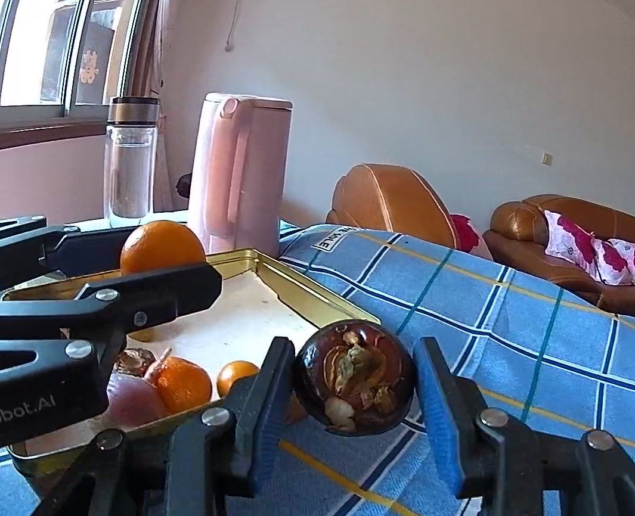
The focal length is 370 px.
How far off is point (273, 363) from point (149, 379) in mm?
137

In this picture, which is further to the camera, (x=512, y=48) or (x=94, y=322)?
(x=512, y=48)

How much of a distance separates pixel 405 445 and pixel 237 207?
1.094 ft

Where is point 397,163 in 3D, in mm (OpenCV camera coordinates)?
(559, -664, 2467)

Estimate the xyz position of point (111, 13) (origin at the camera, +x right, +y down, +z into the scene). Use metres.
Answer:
(-1.255, -1.412, 1.541)

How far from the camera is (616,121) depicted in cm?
223.2

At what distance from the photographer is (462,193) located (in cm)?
251.9

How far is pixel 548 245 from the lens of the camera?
6.698 ft

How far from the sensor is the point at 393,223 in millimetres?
1275

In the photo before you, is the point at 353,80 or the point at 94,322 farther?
the point at 353,80

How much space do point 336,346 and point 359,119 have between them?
2474 mm

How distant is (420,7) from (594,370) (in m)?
2.622

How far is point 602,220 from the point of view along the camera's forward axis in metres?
2.259

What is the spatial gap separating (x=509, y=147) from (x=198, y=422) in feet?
9.409

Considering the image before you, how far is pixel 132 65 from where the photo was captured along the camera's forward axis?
178.3 cm

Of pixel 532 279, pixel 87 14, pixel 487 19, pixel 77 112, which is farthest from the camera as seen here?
pixel 487 19

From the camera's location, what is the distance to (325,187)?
2537 millimetres

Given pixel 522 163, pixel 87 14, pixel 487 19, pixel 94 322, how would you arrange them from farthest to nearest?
1. pixel 522 163
2. pixel 487 19
3. pixel 87 14
4. pixel 94 322

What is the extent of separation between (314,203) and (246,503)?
2.462m

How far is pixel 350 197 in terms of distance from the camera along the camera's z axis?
69.80 inches

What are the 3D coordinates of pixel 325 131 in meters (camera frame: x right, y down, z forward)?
(0.047, -0.861, 2.403)

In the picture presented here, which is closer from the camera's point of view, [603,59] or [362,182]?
[362,182]

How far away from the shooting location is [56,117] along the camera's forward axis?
1.285 meters
